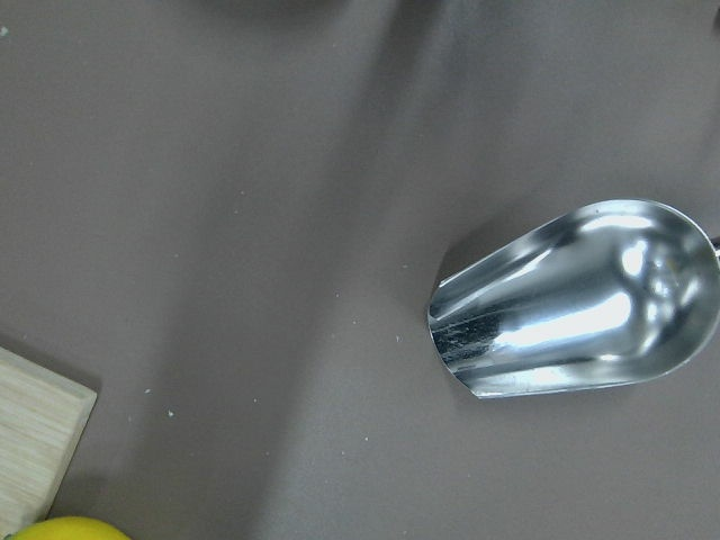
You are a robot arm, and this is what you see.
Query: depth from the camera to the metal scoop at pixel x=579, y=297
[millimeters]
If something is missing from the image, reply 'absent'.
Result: Looking through the camera, the metal scoop at pixel x=579, y=297 is about 284 mm away.
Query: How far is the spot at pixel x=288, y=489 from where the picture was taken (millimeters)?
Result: In camera coordinates, the spot at pixel x=288, y=489 has a depth of 312 mm.
